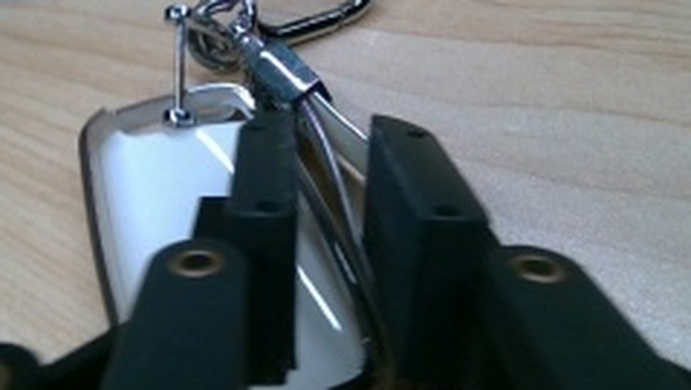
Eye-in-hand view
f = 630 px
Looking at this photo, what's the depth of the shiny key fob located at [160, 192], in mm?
97 millimeters
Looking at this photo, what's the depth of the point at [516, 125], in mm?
129 millimeters
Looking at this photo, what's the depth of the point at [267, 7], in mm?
144 millimeters
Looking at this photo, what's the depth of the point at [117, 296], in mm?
92 millimeters
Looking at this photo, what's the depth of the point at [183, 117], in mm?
106 millimeters
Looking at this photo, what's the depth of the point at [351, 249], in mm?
97 millimeters
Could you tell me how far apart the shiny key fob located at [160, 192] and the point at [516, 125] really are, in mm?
72 millimeters
